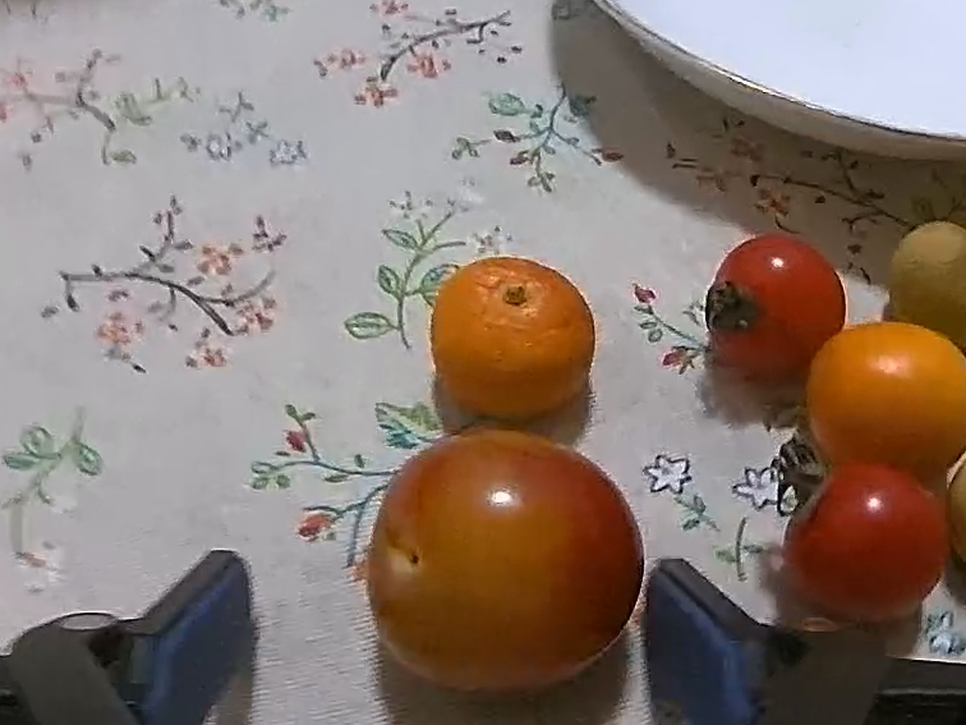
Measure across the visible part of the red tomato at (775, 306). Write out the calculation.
Actual size ≈ 2.8 cm
Endpoints: (746, 375), (804, 242)
Apparent size = sqrt((804 - 746)^2 + (375 - 242)^2) = 145 px
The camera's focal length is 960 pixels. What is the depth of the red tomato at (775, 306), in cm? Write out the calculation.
Depth = focal length * actual size / apparent size = 960 * 2.8 / 145 = 18.5 cm
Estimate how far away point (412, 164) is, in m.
0.233
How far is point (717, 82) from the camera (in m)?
0.205
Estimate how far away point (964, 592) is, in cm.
15.8
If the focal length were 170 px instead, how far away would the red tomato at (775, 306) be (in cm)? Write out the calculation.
Depth = focal length * actual size / apparent size = 170 * 2.8 / 145 = 3.3 cm
